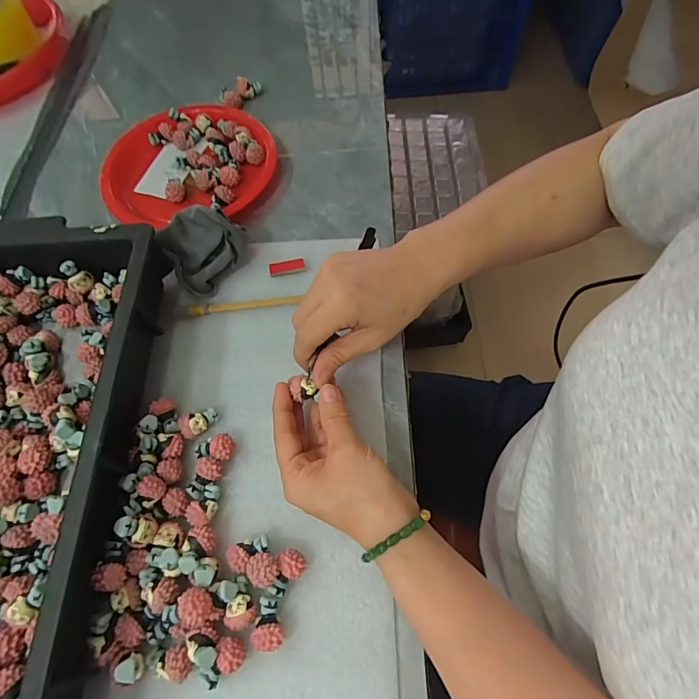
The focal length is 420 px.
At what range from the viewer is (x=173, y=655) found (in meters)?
0.253

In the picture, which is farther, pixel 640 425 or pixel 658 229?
pixel 658 229

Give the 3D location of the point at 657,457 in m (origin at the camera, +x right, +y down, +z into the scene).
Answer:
(0.147, 0.052, 0.200)

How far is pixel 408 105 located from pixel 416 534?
1.875 metres

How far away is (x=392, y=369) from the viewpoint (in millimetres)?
352

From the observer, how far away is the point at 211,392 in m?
0.348

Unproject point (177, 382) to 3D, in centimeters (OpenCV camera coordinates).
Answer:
(-14.5, 2.9, 35.4)

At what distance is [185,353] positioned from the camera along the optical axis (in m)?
0.367

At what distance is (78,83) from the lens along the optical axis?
1.830ft

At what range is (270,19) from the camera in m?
0.594

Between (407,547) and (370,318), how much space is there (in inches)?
5.57

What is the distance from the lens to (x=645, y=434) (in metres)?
0.208

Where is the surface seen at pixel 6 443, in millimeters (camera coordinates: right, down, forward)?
(-249, 69, 304)

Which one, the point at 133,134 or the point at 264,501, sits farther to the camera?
the point at 133,134

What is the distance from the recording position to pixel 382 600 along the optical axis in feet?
0.904

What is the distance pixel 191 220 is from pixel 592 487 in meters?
0.365

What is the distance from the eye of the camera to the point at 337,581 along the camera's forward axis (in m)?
0.282

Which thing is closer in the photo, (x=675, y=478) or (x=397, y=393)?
(x=675, y=478)

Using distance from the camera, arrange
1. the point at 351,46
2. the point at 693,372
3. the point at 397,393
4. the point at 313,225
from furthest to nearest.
the point at 351,46 → the point at 313,225 → the point at 397,393 → the point at 693,372

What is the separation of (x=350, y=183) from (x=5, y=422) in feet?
1.221

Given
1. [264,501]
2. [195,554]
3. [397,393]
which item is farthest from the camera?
[397,393]

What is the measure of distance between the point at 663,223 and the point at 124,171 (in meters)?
0.499

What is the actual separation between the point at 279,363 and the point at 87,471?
155 mm
